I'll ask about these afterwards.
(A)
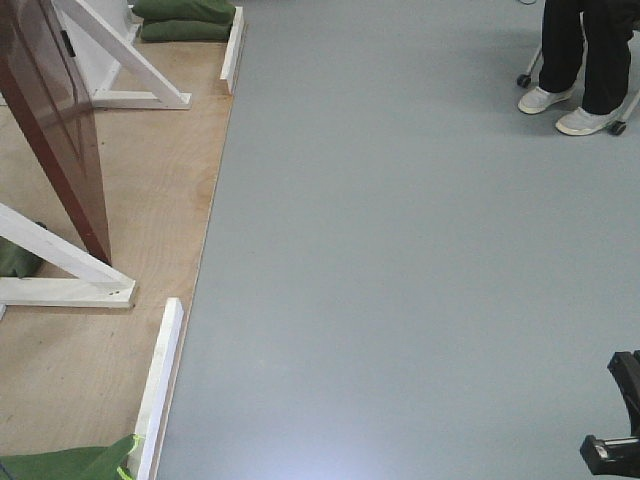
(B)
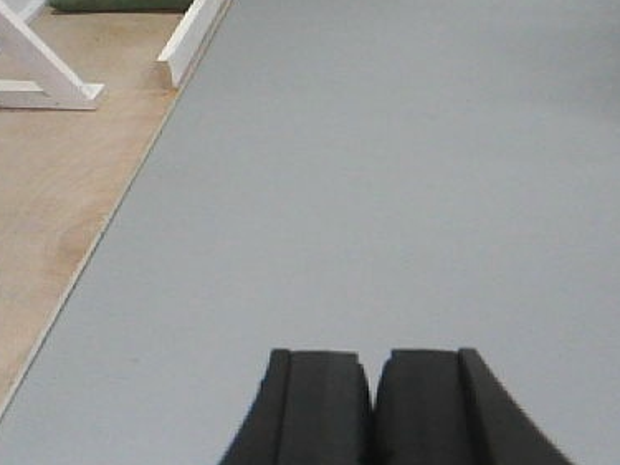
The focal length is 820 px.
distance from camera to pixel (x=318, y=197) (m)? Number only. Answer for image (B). 1.69
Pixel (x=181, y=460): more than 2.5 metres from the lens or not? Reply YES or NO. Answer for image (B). NO.
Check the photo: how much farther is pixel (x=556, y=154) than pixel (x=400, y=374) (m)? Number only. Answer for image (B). 1.62
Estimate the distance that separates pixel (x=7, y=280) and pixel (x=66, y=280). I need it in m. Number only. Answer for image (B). 0.11
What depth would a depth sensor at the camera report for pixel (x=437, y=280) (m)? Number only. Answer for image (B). 1.47
